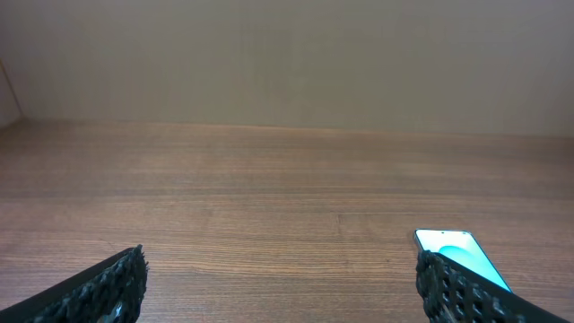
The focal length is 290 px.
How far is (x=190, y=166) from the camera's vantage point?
481mm

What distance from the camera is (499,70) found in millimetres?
577

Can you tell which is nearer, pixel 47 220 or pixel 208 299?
pixel 208 299

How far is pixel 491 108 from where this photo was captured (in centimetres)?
61.7

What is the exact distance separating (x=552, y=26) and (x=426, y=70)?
0.230 m

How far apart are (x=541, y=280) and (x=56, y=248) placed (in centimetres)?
52.6

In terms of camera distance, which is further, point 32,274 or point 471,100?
point 471,100

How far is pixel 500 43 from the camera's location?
0.551 metres

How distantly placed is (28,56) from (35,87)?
0.201ft

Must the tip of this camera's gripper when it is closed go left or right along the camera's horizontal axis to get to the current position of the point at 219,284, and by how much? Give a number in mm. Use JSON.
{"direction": "left", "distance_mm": 67}

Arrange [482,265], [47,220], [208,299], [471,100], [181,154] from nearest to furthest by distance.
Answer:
[208,299], [482,265], [47,220], [181,154], [471,100]

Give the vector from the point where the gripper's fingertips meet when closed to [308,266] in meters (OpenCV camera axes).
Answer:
(0.024, 0.078, 0.216)

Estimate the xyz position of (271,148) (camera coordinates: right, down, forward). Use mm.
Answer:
(-31, -26, 546)

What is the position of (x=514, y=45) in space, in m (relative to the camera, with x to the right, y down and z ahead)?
(0.435, -0.225, 0.552)

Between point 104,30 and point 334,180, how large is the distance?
20.01 inches

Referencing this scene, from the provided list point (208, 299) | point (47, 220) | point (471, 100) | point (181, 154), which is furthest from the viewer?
point (471, 100)

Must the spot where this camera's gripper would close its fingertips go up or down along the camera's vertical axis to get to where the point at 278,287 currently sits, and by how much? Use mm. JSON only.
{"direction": "down", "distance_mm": 90}

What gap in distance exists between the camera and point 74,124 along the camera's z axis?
610 mm

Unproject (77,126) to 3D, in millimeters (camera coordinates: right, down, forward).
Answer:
(-436, -73, 598)

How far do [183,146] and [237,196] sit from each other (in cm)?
19.3

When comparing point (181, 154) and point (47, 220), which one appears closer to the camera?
point (47, 220)

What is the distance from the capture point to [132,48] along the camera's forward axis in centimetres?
55.6

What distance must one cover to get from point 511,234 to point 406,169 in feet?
0.575

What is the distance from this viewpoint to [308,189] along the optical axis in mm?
435

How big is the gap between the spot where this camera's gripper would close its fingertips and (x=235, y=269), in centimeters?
22.9

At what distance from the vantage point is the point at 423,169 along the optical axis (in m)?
0.502

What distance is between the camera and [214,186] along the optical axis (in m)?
0.434
